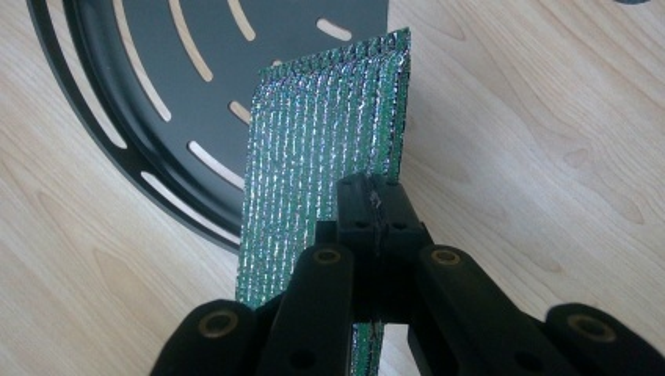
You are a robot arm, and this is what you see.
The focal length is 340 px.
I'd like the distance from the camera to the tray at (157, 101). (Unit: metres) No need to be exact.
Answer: roughly 0.24 m
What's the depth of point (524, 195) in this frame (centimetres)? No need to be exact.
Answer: roughly 22 cm
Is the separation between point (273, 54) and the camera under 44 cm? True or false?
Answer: true
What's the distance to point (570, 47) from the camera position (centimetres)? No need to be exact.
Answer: roughly 21 cm
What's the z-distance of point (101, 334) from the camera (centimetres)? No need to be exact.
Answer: roughly 25 cm
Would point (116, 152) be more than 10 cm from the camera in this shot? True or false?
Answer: true
